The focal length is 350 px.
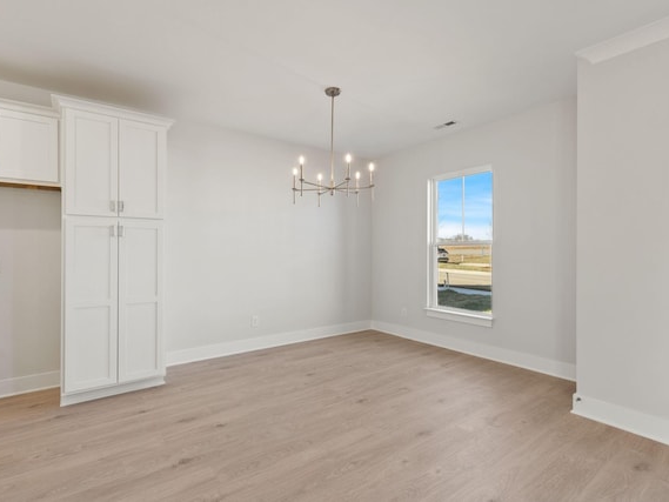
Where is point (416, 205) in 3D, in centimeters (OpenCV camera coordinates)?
(116, -65, 506)

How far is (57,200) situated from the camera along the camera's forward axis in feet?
10.7

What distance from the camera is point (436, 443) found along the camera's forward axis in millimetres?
2345

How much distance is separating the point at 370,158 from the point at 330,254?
170 centimetres

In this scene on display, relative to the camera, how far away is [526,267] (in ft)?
12.8

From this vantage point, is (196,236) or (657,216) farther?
(196,236)

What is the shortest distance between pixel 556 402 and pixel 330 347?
2.51 m

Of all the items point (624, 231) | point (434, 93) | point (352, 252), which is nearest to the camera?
point (624, 231)

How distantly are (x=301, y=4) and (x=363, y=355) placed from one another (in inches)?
140

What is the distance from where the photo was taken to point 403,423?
2610 mm

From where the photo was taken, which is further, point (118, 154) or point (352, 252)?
point (352, 252)

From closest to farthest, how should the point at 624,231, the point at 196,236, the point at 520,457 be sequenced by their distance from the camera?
the point at 520,457 < the point at 624,231 < the point at 196,236

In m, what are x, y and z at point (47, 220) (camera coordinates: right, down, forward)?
(-2.69, -0.29, 3.23)

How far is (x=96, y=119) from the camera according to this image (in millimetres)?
2959

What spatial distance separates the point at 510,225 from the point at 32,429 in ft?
15.4

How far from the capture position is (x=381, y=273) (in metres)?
5.62

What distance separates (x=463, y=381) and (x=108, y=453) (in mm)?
2960

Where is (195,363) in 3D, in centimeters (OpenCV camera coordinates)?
(-157, 128, 395)

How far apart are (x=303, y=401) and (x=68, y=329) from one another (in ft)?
6.64

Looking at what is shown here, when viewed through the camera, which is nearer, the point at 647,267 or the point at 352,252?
the point at 647,267

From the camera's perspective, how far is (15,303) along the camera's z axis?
3.08 meters

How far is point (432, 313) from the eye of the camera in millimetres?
4819

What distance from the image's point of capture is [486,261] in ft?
14.3
